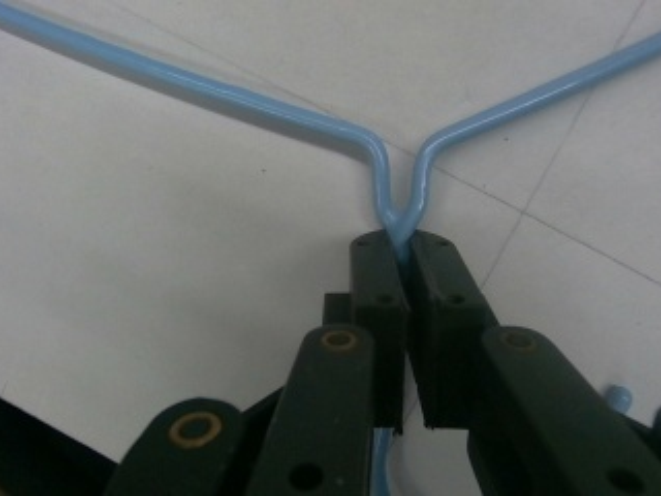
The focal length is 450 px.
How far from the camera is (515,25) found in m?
0.100

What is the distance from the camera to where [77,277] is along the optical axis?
0.401 feet

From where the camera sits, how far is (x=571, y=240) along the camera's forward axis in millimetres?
103

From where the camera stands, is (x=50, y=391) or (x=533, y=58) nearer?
(x=533, y=58)

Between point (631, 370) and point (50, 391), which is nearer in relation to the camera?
point (631, 370)

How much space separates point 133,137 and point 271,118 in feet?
0.119

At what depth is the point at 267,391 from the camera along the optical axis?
0.384 feet

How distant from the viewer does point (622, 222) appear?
0.100 meters

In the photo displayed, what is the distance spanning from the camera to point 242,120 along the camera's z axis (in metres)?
0.112

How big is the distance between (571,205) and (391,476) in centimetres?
8.1

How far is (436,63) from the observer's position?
10.3 centimetres

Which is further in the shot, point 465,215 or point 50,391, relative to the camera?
point 50,391

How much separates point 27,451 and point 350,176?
0.118 meters

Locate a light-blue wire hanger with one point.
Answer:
(230,94)

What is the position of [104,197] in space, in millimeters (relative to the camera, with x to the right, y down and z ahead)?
(-58, -13, 119)

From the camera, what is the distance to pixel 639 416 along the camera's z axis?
10.4 centimetres

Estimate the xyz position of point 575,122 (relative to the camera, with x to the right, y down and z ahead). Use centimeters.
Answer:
(5.7, -2.9, 10.0)

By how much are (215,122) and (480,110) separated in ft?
0.210
